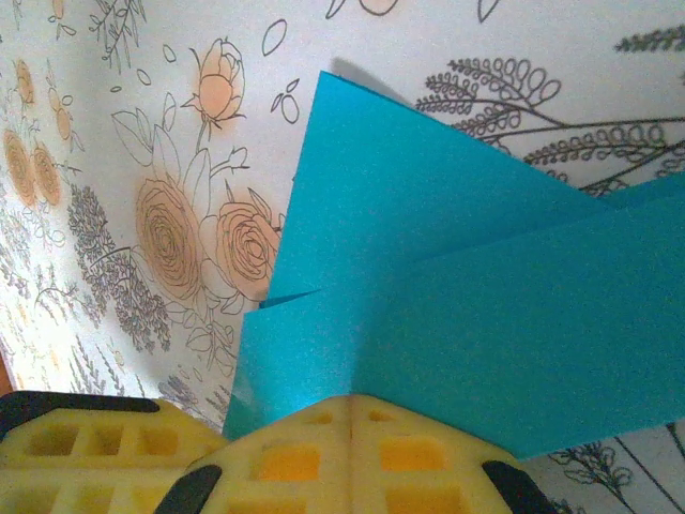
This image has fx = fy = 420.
1. How far away from the viewer does pixel 659,402 sit (cm)? Just the number.
5.3
2. How far away from the viewer does pixel 411,153 sit (cm)? Just the number.
6.7
3. How far away from the viewer does pixel 502,333 sit (cm)? Just the number.
6.5
4. How far away from the viewer does pixel 503,286 sit (cm)? Just the number.
6.3
5. How far away from the viewer does pixel 101,239 sit (cm)? Just the number.
16.7
6. How far away from the viewer does pixel 87,471 sit (cm)? Just the number.
9.5
7. What depth would a depth sensor at the camera report for pixel 111,55 (cm)? Just the number.
12.4
8. What's the as-the-crow-flies distance from pixel 503,286 to pixel 659,402 (cm)? Just the number.
2.4
